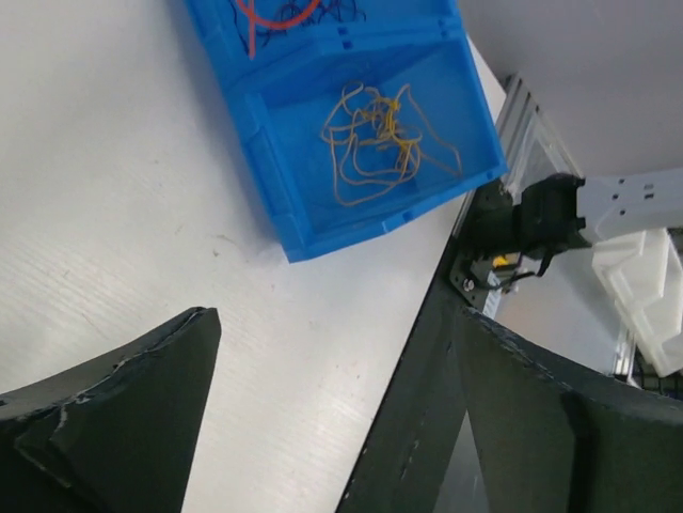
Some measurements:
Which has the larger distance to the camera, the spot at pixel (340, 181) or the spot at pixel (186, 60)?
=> The spot at pixel (340, 181)
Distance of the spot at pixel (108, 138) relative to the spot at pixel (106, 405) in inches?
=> About 12.2 inches
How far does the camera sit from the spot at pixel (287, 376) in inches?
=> About 16.2 inches
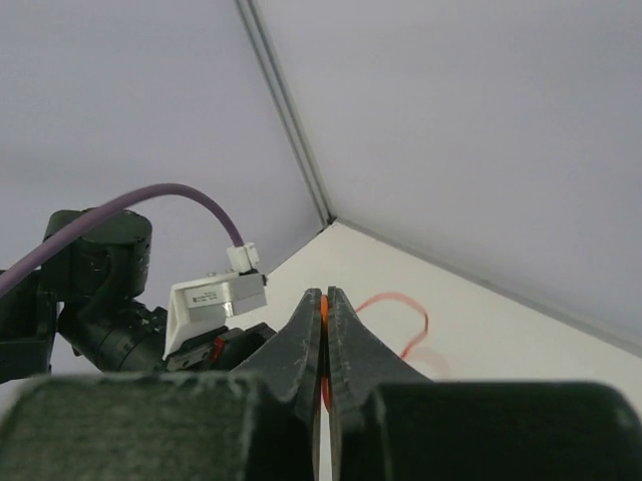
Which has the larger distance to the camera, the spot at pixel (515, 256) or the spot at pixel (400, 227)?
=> The spot at pixel (400, 227)
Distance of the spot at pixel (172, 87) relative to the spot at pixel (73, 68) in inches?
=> About 5.8 inches
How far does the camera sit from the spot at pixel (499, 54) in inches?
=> About 18.7 inches
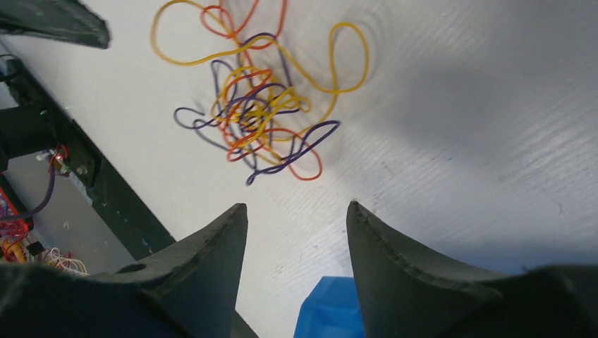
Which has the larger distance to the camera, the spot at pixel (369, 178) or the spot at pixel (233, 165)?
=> The spot at pixel (233, 165)
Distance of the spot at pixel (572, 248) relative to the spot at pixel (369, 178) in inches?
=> About 4.5 inches
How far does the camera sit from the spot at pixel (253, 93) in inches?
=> About 8.7 inches
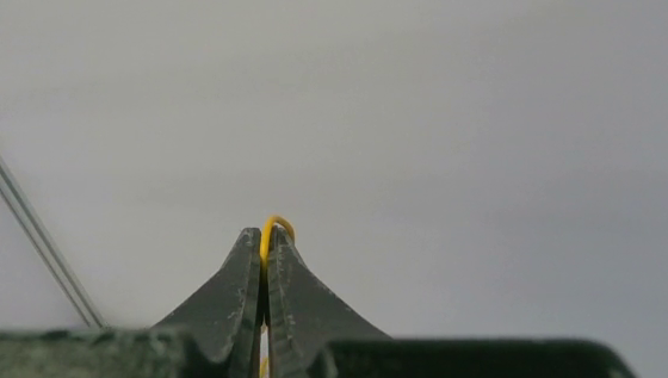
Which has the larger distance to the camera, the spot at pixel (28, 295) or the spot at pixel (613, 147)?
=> The spot at pixel (28, 295)
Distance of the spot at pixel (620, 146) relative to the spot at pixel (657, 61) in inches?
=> About 3.0 inches
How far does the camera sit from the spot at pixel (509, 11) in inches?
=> About 17.2 inches
